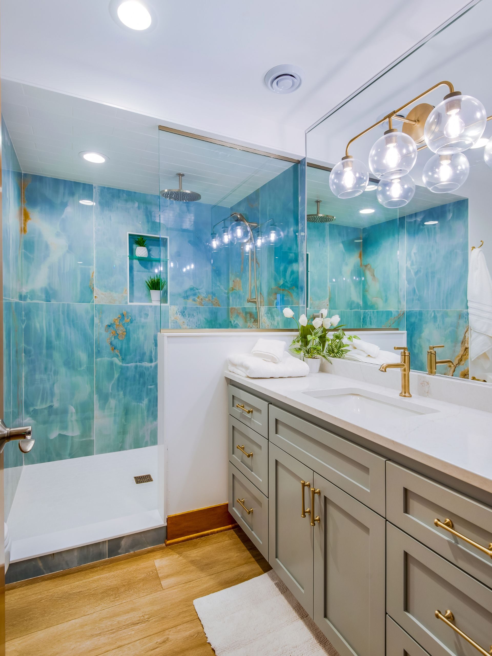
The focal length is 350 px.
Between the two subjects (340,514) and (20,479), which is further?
(20,479)

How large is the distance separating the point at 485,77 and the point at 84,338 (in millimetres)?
2938

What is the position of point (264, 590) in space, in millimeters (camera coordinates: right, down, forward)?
(85, 1215, 1631)

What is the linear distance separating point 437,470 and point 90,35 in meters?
2.11

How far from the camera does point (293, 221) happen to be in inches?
96.3

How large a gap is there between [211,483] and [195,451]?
0.23 metres

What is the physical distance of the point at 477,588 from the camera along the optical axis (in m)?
0.74

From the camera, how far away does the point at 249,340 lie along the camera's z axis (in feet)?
7.39

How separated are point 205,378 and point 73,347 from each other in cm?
142

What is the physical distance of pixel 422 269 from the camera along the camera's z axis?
1.56 m

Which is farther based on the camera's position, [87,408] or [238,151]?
[87,408]

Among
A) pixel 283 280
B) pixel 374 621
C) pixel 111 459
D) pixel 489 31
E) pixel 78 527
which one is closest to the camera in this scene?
pixel 374 621

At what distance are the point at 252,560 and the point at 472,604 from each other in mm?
1334

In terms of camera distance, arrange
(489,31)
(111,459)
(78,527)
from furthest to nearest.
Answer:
(111,459)
(78,527)
(489,31)

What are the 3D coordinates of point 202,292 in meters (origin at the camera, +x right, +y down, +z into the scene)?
(-0.27, -0.22, 2.19)

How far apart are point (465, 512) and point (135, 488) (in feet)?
7.18

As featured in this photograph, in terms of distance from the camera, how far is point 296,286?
2.45 m

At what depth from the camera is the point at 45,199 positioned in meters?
2.78

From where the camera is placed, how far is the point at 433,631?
2.76 ft

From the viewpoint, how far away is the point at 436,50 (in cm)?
150

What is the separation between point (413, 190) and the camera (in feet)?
5.08

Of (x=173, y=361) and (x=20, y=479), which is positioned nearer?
(x=173, y=361)

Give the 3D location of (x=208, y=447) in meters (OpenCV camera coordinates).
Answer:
(-0.23, 0.72, 2.13)
